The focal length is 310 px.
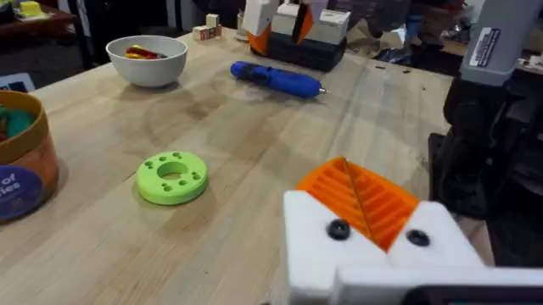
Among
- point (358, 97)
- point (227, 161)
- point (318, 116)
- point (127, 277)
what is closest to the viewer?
point (127, 277)

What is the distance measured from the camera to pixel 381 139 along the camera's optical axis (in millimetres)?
548

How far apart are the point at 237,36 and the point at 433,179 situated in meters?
0.71

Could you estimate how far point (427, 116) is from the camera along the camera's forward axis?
0.64 metres

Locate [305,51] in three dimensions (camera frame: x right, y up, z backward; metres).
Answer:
(0.091, 0.264, -0.780)

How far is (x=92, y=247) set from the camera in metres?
0.32

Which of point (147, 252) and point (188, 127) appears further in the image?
point (188, 127)

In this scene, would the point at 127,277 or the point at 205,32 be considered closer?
the point at 127,277

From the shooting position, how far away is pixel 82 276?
11.54 inches

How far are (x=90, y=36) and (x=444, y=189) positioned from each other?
288.2 centimetres

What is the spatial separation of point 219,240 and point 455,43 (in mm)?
1485

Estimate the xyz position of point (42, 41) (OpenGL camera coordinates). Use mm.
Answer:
(-2378, 1206, -3246)

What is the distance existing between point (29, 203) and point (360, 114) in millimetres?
541

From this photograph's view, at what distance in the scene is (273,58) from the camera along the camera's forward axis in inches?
32.72

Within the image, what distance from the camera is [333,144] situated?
52.0cm

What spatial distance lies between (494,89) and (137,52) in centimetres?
59.6

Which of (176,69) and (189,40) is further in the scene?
(189,40)

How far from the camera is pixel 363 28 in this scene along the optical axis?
1059 mm

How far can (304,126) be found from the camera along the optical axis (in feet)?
1.83

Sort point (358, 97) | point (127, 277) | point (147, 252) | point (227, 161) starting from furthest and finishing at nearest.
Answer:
1. point (358, 97)
2. point (227, 161)
3. point (147, 252)
4. point (127, 277)

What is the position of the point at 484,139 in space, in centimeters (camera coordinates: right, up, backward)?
(27.9, 2.1, -39.9)

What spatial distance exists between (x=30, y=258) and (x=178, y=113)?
317mm

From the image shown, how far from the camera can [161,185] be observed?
37.4cm
